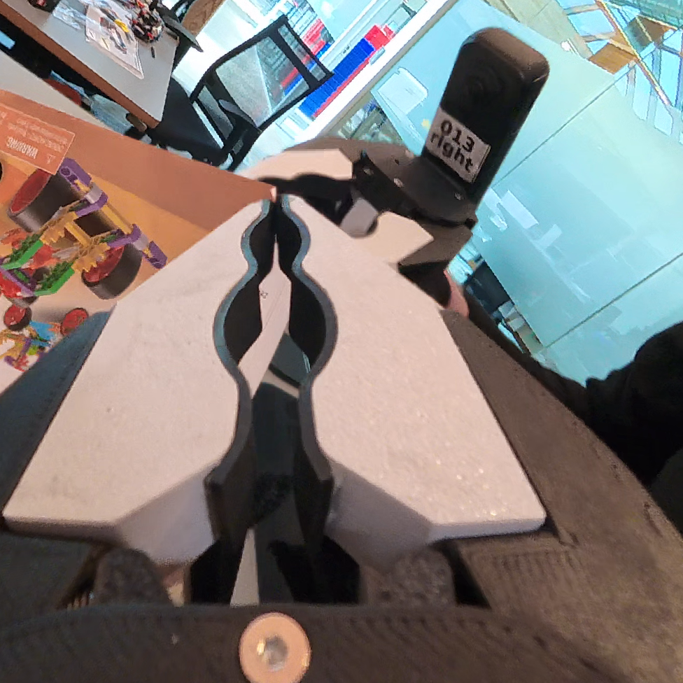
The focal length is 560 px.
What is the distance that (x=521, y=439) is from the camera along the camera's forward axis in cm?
7.9

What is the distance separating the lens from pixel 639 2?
137.58 inches

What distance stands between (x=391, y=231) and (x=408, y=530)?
0.218m

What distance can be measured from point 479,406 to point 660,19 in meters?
4.335

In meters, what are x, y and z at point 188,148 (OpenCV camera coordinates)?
(-0.619, -0.788, 2.105)

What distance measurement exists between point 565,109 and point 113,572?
3.117m

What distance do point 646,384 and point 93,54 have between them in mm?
1567

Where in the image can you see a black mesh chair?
(247,78)

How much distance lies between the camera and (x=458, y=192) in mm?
327

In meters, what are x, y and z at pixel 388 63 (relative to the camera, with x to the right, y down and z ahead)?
(0.333, -2.098, 3.986)

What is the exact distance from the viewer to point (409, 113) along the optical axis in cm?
369.9

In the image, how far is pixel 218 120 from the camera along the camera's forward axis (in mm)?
2353

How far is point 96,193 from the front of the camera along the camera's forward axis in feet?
0.579

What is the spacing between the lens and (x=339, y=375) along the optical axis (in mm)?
84

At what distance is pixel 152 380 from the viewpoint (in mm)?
81

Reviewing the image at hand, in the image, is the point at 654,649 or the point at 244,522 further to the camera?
the point at 244,522
